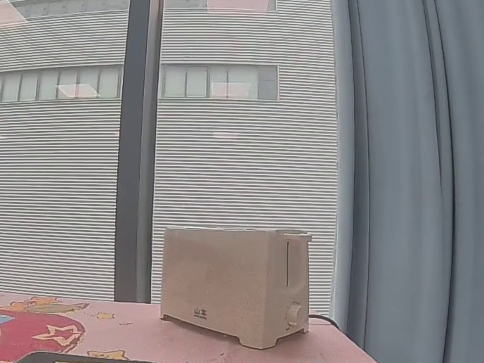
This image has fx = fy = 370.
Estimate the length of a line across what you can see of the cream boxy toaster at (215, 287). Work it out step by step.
Physical span ≈ 23.7 cm
Endpoints: (162, 286), (308, 290)
Span in pixels = √((308 − 162)² + (290 − 286)²) = 146 px
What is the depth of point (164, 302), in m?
0.610
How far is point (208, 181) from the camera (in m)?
1.081
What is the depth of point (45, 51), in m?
1.173
